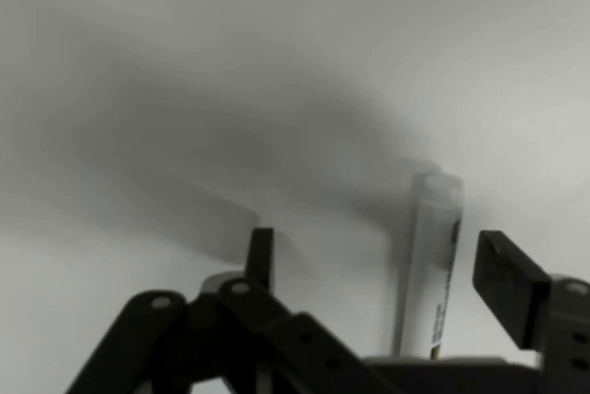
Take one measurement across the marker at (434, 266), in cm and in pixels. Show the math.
Actual size ≈ 1.6 cm
Edges: (409, 263), (452, 268)
Size in the image = √((452 - 409)² + (268 - 263)²) = 43 px
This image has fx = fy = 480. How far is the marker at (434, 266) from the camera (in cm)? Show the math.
Distance from the camera = focal length × actual size / size in the image = 480 × 1.6 / 43 = 17.9 cm
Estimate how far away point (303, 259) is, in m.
0.181
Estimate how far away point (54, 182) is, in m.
0.152
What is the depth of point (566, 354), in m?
0.089
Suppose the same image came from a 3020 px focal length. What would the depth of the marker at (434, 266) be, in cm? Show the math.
Distance from the camera = focal length × actual size / size in the image = 3020 × 1.6 / 43 = 112.4 cm
